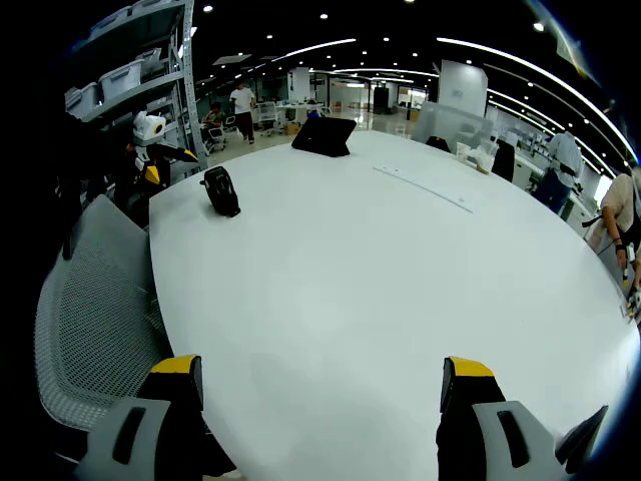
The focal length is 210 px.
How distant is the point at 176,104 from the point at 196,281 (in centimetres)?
182.7

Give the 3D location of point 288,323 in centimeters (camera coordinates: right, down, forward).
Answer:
(-3.7, 7.2, 21.2)

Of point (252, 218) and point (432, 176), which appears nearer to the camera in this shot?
point (252, 218)

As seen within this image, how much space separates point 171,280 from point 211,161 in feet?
11.720

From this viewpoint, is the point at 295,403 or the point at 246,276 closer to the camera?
the point at 295,403

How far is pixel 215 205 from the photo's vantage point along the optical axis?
379 millimetres

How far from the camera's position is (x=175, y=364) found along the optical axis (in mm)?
79

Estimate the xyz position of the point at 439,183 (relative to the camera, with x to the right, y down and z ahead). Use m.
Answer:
(0.296, -0.180, 0.465)

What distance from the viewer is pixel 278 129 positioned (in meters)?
4.100

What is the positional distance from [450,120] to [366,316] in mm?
1230

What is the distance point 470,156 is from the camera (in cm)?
65.9

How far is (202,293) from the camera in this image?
241 mm

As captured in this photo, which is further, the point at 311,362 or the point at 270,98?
the point at 270,98

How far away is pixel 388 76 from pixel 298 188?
655.6 centimetres

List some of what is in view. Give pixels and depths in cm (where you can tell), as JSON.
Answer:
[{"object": "grey mesh chair", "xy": [91, 321]}, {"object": "tape measure", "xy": [221, 191], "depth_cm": 36.2}]

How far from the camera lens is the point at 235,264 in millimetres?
278

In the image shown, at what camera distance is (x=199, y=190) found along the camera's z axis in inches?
18.94

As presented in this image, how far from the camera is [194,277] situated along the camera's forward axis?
0.860 ft
